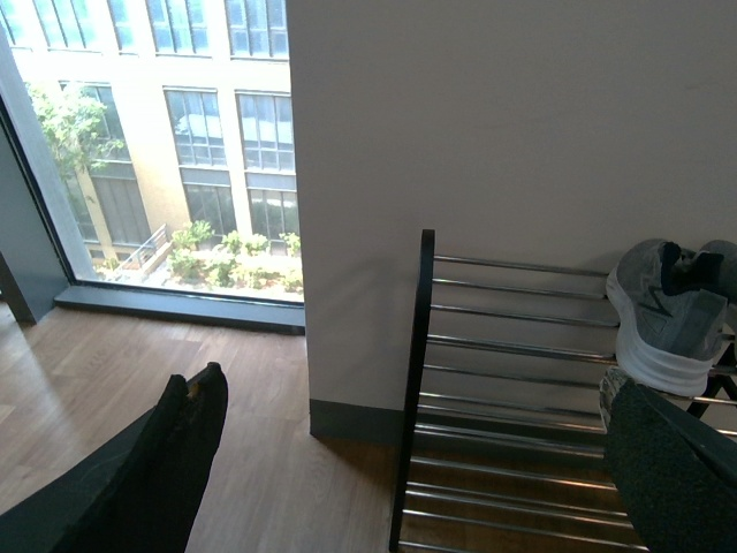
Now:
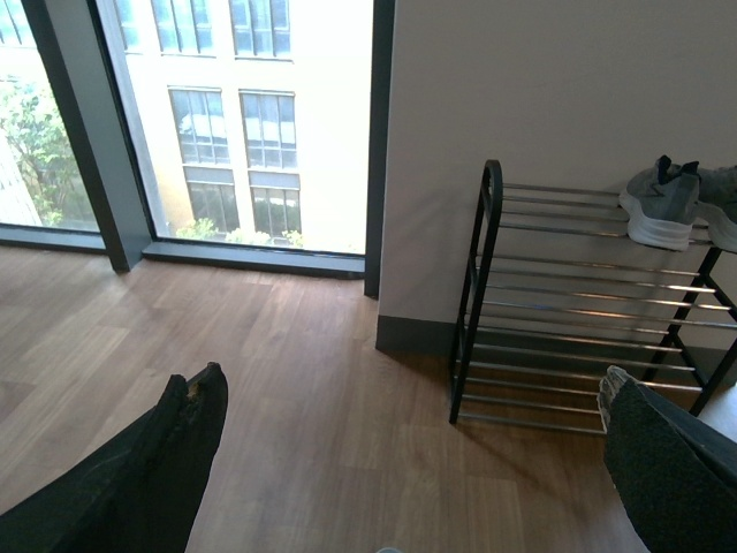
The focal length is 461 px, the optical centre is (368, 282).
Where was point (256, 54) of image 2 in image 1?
[252, 54]
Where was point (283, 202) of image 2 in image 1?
[281, 203]
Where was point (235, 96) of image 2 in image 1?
[231, 96]
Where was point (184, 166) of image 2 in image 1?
[181, 167]
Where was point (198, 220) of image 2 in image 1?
[195, 222]
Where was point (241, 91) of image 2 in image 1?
[237, 92]
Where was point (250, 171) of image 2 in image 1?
[247, 172]
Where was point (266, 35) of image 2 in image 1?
[262, 34]
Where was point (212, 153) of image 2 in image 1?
[208, 154]
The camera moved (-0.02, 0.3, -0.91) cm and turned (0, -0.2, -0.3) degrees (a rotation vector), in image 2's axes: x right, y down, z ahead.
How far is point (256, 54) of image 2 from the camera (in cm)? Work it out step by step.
Match in image 1: (252, 54)
Lens distortion: small
Without the rotation = (252, 54) rotated by (0, 0.2, 0.3) degrees = (255, 54)
Parallax in x = 255 - 256 = -1 px, too small to triangulate
Estimated depth ≈ 120.2 cm
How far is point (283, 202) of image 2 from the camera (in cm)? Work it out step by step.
Match in image 1: (281, 203)
Lens distortion: small
Without the rotation = (281, 203) rotated by (0, 0.2, 0.3) degrees = (283, 203)
Parallax in y = 203 - 202 = 1 px, too small to triangulate
Estimated depth ≈ 144.9 cm
